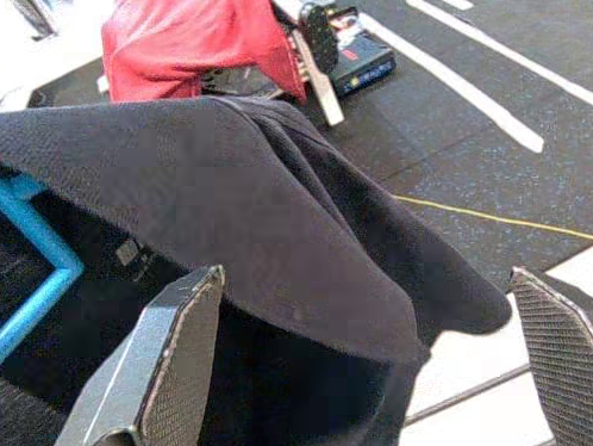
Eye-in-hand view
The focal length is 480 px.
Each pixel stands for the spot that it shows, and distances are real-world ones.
**Question:** From pixel (500, 128), how far is pixel (169, 66)?
**Answer:** 0.779 m

**Question:** dist pixel (178, 310) to pixel (529, 348)?
**Answer:** 0.073 m

**Question:** Estimate depth: pixel (397, 156).
**Answer:** 1.216 m

**Question:** If I'm looking through this camera, how far away is pixel (500, 128)?
**Answer:** 1.145 m

**Question:** whats closer to the camera pixel (529, 348) or pixel (169, 66)
**Answer:** pixel (529, 348)

